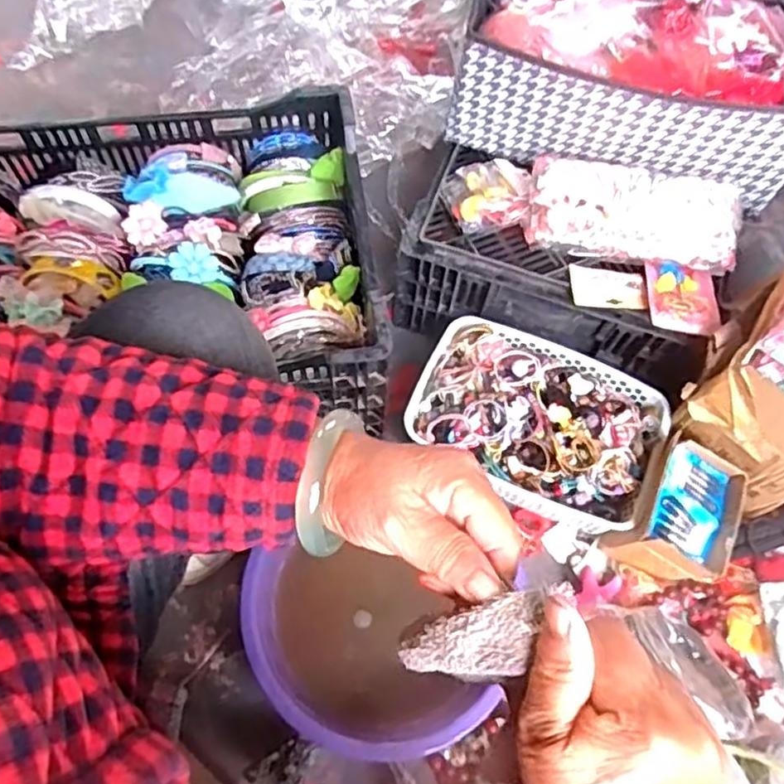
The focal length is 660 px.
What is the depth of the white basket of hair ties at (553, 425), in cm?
82.8
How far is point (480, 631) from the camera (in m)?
0.288
